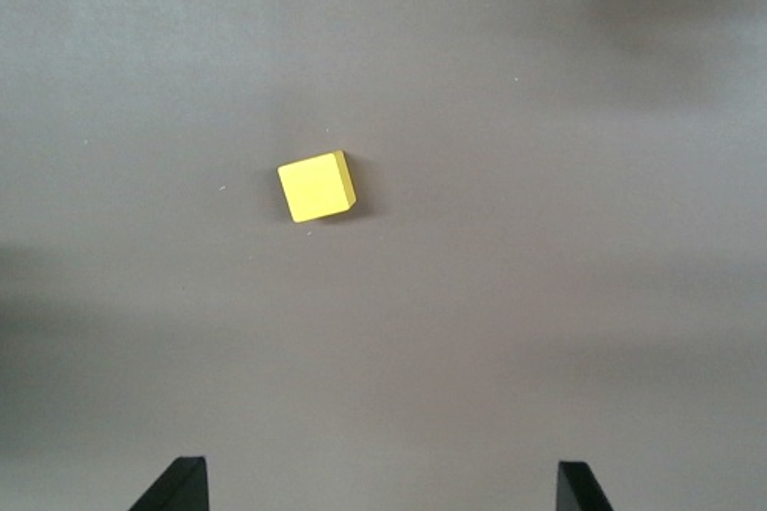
[request] How much do the fingers need to go left or right to get in line with the cube at (x=318, y=186), in centimeters? A rough figure will do. Count right as positive. It may not be in the frame, in which case answer "n/a".
[reply] -8
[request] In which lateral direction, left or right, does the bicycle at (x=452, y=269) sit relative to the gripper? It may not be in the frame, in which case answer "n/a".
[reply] n/a
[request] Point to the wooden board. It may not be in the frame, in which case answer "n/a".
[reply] n/a
